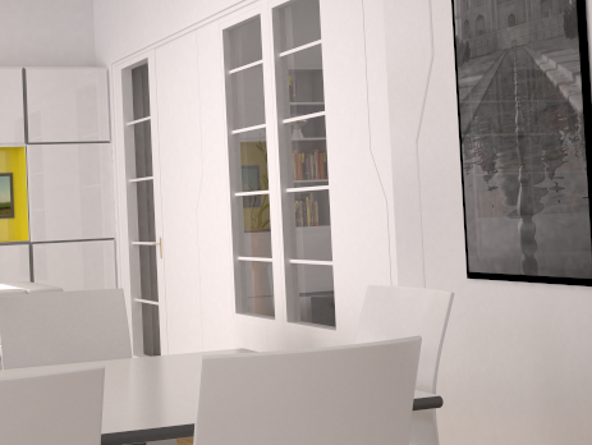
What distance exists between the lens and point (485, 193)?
4564 millimetres

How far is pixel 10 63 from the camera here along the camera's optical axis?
31.5ft

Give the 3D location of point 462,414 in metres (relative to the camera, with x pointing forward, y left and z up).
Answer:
(4.82, -0.68, -0.79)

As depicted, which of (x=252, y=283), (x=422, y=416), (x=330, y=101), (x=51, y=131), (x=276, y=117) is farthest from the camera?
(x=51, y=131)

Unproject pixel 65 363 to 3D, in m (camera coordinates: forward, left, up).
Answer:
(4.01, 0.82, -0.50)

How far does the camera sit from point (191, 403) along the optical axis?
9.26ft

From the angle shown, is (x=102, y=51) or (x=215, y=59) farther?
(x=102, y=51)

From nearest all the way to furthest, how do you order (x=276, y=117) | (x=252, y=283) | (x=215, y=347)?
(x=276, y=117)
(x=252, y=283)
(x=215, y=347)

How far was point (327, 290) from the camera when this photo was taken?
6280mm

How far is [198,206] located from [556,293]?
3957 mm

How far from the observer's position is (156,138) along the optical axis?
8544mm

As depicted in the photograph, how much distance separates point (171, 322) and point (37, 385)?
6523 millimetres

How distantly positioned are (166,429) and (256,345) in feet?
14.9

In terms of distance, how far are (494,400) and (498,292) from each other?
0.43 meters

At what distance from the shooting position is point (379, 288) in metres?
3.70

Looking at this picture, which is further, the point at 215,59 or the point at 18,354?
the point at 215,59

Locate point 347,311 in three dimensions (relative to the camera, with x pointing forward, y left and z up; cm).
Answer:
(600, -26, -46)

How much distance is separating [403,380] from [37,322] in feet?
6.66

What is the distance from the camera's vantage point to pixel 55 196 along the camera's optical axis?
9392mm

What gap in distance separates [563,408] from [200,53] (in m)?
4.21

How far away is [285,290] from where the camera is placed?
21.9ft

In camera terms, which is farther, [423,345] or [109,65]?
[109,65]

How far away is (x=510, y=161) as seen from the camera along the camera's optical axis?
174 inches
